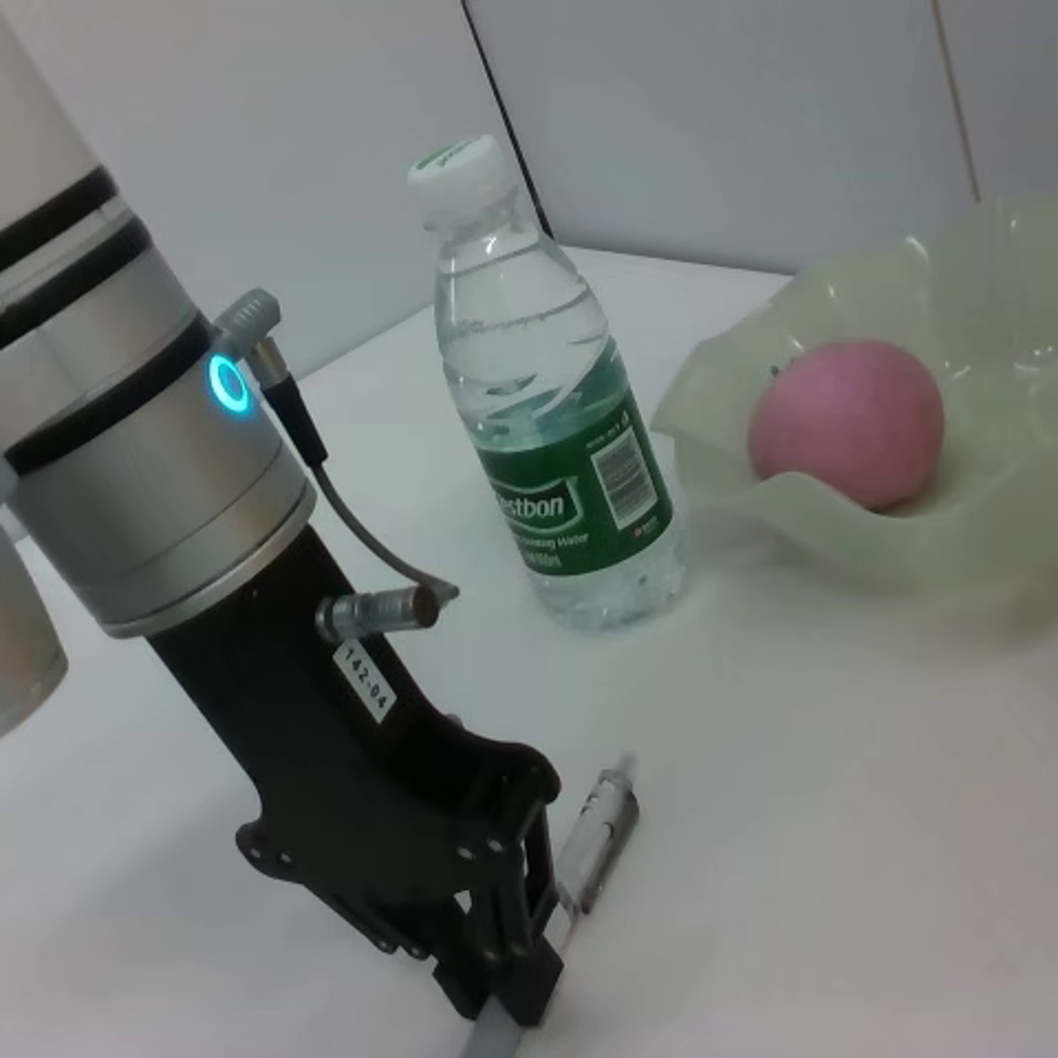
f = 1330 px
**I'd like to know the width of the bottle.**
Probably around 57 millimetres.

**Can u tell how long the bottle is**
Looks like 180 millimetres.

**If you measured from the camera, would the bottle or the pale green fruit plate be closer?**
The nearer one is the bottle.

